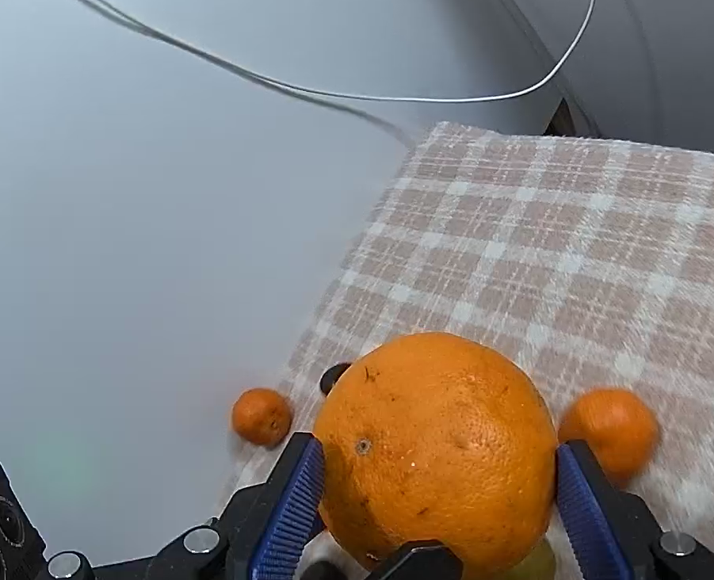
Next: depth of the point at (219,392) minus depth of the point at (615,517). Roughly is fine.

Depth difference is 27 cm.

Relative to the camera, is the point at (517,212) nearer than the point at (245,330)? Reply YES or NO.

YES.

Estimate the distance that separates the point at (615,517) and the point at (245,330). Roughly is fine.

Approximately 30 cm.

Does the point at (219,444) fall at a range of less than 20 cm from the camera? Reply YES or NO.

NO.

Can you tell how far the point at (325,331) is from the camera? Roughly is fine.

Roughly 36 cm from the viewpoint.

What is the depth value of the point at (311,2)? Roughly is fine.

Around 32 cm.

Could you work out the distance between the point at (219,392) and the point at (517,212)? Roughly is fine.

Approximately 24 cm.

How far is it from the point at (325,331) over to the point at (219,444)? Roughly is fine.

That's roughly 12 cm.

